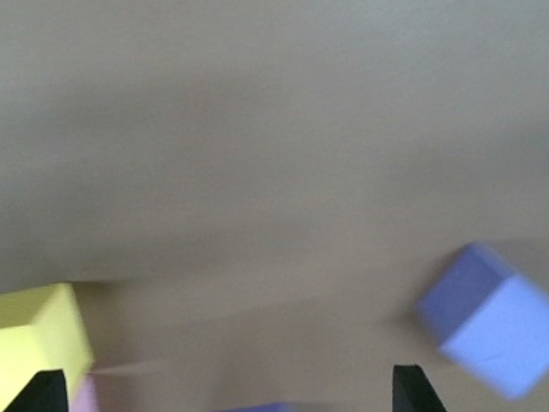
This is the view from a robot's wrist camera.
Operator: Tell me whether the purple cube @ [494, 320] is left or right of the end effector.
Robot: Right
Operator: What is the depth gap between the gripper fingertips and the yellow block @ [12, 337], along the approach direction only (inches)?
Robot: Around 5.9 inches
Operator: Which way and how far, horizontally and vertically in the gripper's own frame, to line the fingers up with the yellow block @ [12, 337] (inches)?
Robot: 5.3 inches to the left, 2.0 inches down
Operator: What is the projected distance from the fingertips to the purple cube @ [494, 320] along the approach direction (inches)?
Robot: Around 6.1 inches
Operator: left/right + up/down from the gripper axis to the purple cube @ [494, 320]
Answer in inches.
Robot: 5.8 inches to the right, 1.7 inches down
